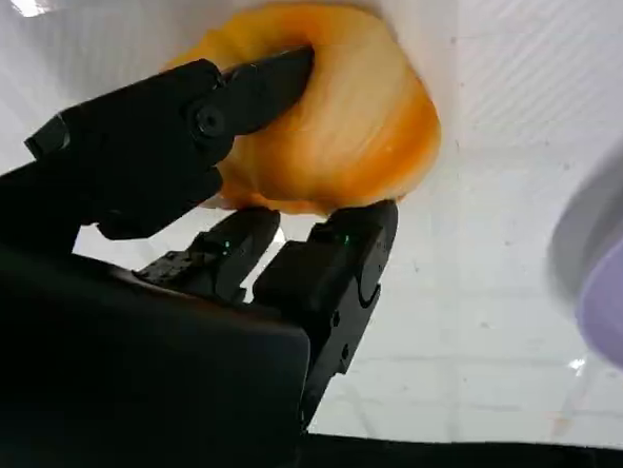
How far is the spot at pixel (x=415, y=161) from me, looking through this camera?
Estimated at 13.5 cm.
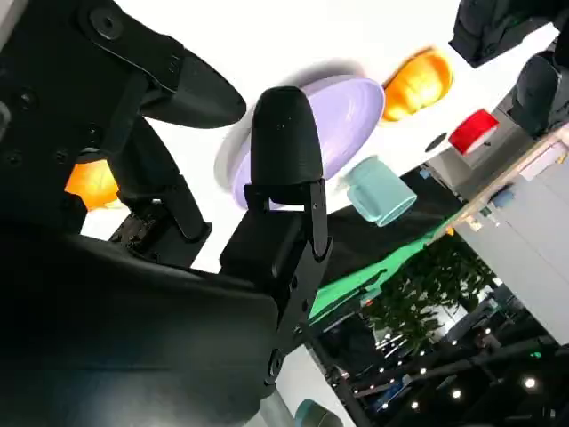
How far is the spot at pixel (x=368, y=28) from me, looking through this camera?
Estimated at 30.9 cm.
